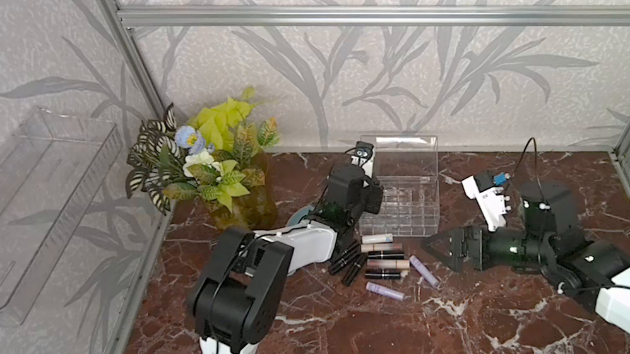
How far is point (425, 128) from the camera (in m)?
1.23
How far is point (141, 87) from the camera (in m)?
1.07
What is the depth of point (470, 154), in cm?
123.0
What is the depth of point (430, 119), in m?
1.21
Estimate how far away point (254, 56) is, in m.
1.06
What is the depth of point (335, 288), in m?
0.98
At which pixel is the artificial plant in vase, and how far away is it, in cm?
(213, 160), 89.2 cm
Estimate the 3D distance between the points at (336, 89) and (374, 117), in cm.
12.8
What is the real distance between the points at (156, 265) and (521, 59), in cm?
94.1
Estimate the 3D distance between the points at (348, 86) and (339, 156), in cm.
19.1
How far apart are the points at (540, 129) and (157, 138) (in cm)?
92.2
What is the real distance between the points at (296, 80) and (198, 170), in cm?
36.3
